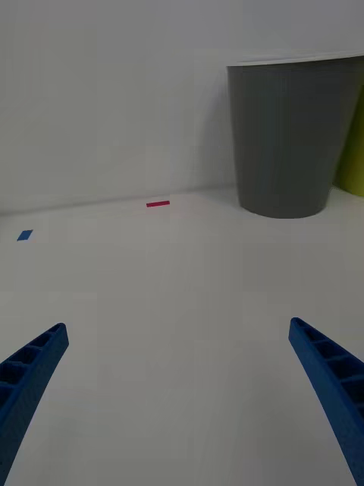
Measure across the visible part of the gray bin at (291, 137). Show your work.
Physical size: about 23.3 cm
Opposite edges: (295, 62), (307, 216)
Size in the image = sqrt((307 - 295)^2 + (216 - 62)^2) = 154 px
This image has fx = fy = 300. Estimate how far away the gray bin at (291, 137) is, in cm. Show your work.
Distance = focal length * physical size / size in the image = 300 * 23.3 / 154 = 45.4 cm
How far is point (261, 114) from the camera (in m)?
0.421
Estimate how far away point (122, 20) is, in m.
0.469
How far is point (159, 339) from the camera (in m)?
0.301
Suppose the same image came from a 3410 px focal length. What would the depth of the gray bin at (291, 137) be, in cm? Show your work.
Distance = focal length * physical size / size in the image = 3410 * 23.3 / 154 = 515.9 cm
